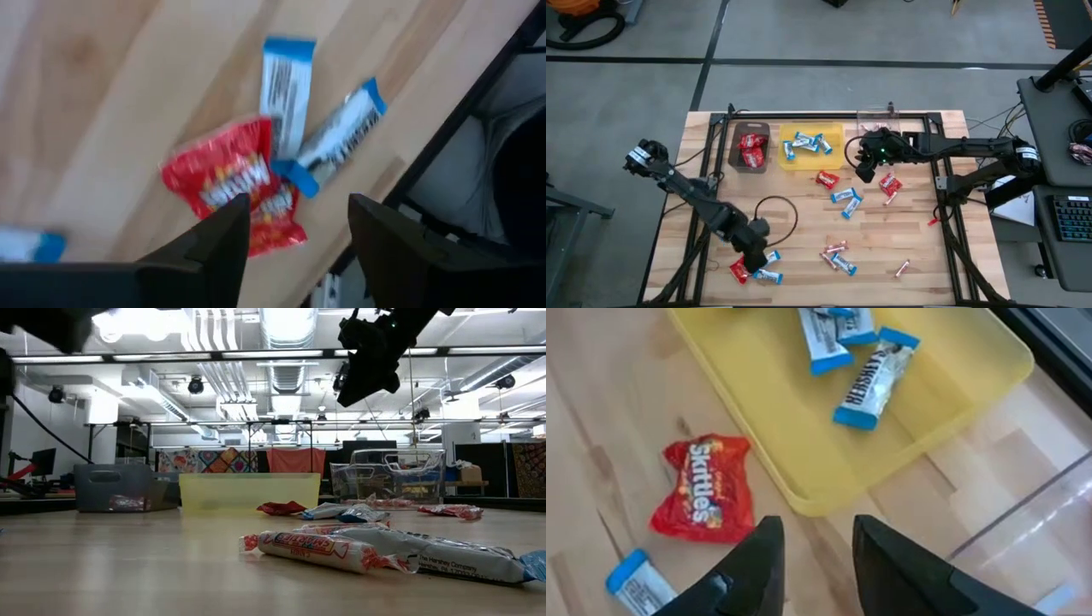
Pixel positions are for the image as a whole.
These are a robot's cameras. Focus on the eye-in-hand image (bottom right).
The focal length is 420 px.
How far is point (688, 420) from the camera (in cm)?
32.9
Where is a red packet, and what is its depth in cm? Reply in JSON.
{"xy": [701, 489], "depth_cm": 29.0}
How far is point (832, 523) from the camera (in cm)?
29.5
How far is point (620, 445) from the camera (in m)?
0.322
